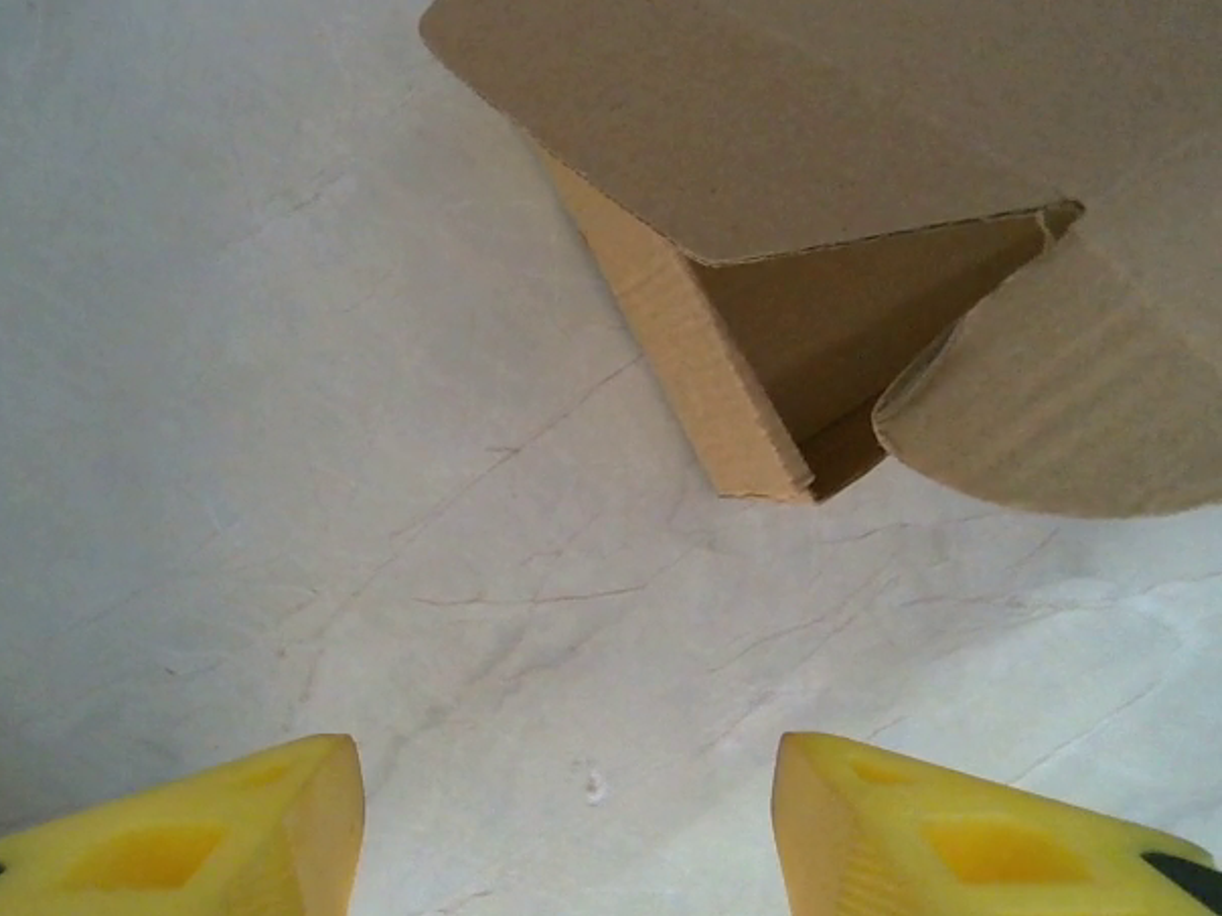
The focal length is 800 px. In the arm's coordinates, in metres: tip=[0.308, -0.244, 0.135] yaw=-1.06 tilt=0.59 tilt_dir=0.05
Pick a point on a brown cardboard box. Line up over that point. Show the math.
Brown cardboard box: pixel (819, 181)
Where the gripper would land: (435, 644)
Offset right in the picture: about 0.032 m
Offset up in the picture: about 0.073 m
Picture right, in the arm's axes = (cos(yaw), sin(yaw)) = (cos(-1.06), sin(-1.06)) = (0.489, -0.872)
Picture up, in the arm's axes = (-sin(yaw), cos(yaw)) = (0.872, 0.489)
Move = offset right * picture right + offset up * picture up = 0.032 * (0.489, -0.872) + 0.073 * (0.872, 0.489) = (0.079, 0.008) m
Target = tip + move = (0.308, -0.244) + (0.079, 0.008) = (0.387, -0.236) m
Length of the move = sqrt(0.079^2 + 0.008^2) = 0.079 m
Lined up already (within 0.02 m)? 0.079 >= 0.02, so no
